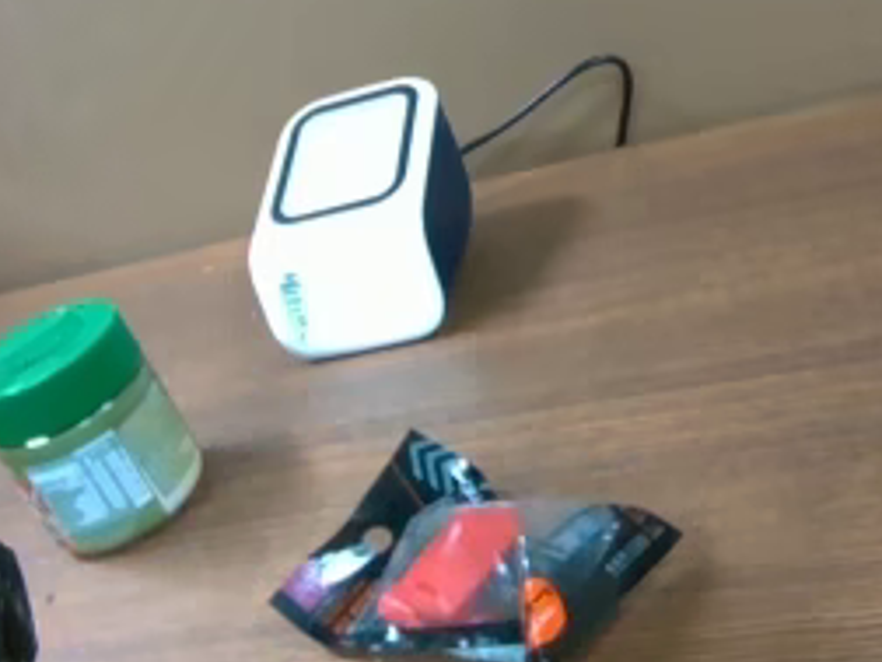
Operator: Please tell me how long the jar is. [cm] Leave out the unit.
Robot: 9.6
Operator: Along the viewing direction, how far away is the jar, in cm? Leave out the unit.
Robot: 42.6
